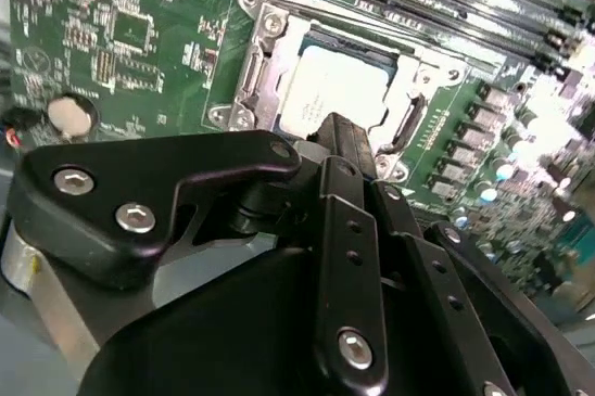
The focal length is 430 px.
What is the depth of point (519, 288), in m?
0.259
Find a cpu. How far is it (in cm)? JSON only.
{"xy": [328, 94], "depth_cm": 19.0}
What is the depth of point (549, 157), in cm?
21.4
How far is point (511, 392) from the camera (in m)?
0.070
